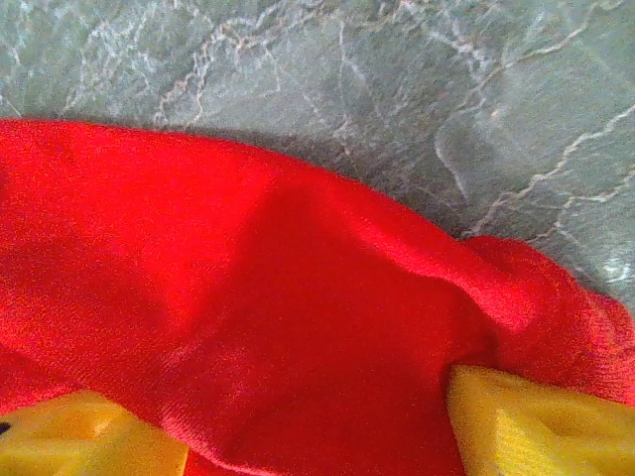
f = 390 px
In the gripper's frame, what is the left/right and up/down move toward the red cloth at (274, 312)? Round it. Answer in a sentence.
The lateral and vertical move bringing the gripper in line with the red cloth is 1 cm to the left and 2 cm up.

